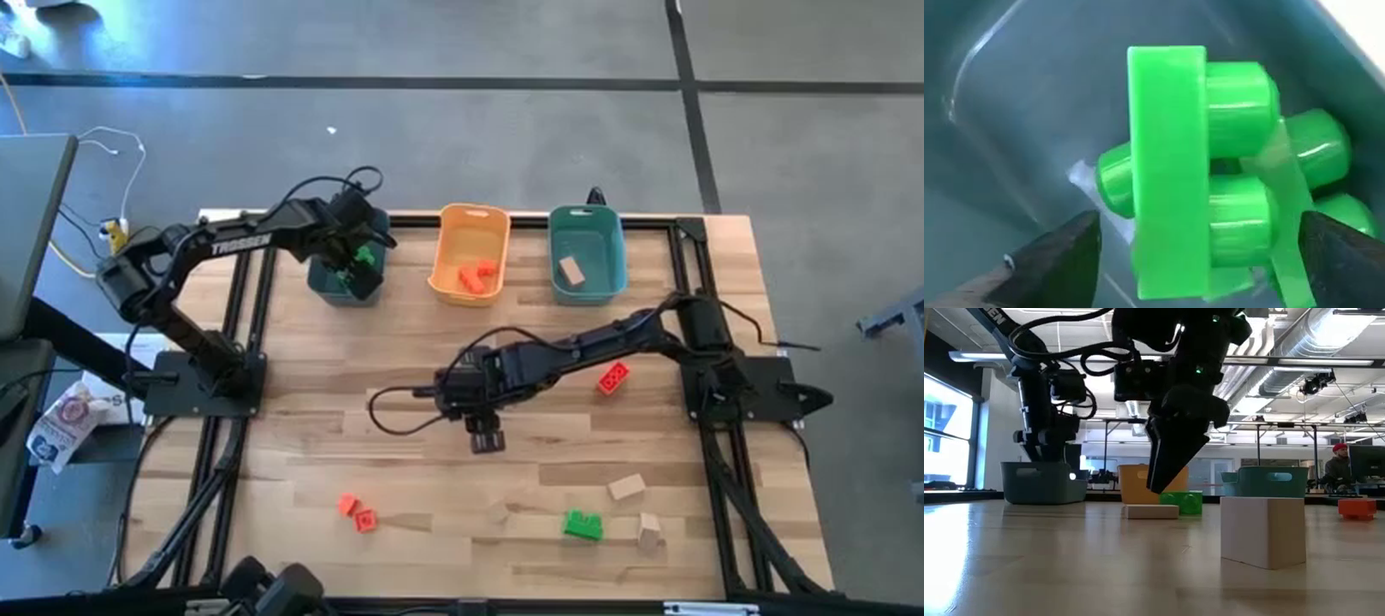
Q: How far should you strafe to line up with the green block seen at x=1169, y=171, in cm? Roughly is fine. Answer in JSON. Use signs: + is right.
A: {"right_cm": -1}
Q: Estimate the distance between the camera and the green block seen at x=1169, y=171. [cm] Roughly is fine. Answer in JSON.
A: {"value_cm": 10}
